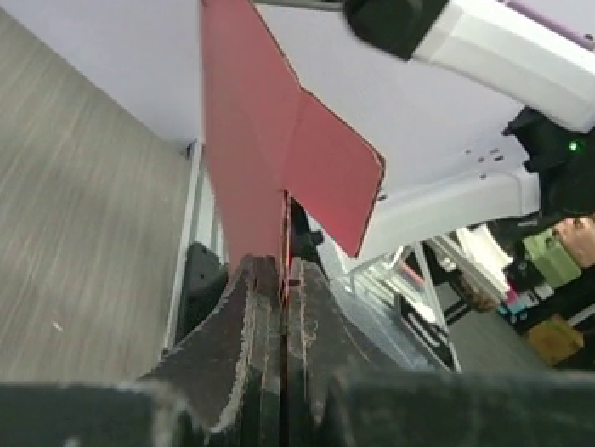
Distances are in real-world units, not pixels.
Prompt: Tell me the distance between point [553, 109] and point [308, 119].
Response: Point [553, 109] and point [308, 119] are 16.5 in apart.

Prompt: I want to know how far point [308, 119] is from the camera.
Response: Point [308, 119] has a depth from the camera of 5.1 in.

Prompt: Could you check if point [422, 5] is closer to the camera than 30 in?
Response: yes

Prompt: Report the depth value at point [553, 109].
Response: Point [553, 109] lies at roughly 19.6 in from the camera.

